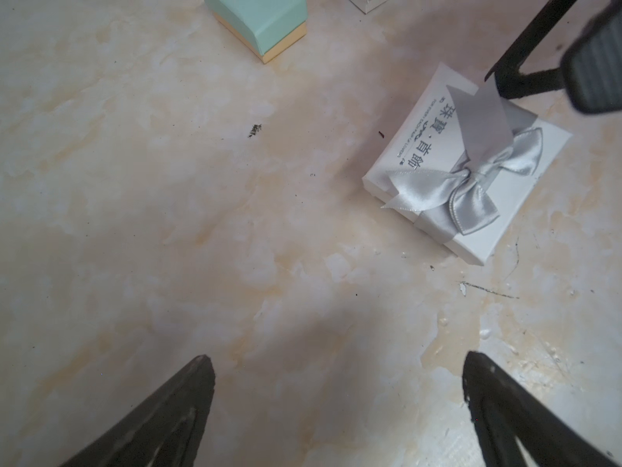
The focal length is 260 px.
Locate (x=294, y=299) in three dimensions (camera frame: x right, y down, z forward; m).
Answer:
(-0.009, 0.038, 0.165)

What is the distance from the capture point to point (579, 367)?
135 millimetres

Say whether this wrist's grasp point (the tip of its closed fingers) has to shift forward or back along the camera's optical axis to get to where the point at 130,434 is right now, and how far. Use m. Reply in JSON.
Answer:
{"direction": "back", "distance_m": 0.029}

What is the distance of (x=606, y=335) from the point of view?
0.449ft

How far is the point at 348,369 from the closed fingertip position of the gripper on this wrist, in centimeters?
6.1

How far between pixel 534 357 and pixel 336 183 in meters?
0.154

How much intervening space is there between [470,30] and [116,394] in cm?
35.7

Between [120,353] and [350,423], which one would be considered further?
[120,353]

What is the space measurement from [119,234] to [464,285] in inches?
9.05

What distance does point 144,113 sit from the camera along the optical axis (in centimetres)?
22.1

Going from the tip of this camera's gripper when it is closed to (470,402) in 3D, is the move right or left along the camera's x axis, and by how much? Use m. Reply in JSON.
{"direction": "right", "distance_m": 0.047}

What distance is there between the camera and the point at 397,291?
159mm

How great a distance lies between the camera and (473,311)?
150 mm

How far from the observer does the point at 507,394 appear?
0.070 meters

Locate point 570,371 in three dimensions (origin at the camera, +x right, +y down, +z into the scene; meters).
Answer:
(0.146, 0.072, 0.135)

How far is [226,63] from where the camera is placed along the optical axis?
0.227 meters

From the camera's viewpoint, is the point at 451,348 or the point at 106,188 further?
the point at 106,188

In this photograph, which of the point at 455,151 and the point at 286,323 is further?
the point at 286,323

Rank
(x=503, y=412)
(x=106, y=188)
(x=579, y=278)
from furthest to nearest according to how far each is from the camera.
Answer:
(x=106, y=188) → (x=579, y=278) → (x=503, y=412)

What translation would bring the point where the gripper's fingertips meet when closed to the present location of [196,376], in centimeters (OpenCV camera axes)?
(-4.7, -0.3, -0.4)

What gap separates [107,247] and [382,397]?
19.7cm

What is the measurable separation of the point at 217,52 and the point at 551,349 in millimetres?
319

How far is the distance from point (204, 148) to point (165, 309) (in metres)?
0.109

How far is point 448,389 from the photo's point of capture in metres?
0.141

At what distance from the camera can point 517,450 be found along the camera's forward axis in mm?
75

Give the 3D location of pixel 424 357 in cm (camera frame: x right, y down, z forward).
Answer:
(6.6, 6.6, 14.7)

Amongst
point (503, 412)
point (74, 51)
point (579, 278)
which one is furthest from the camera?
point (74, 51)
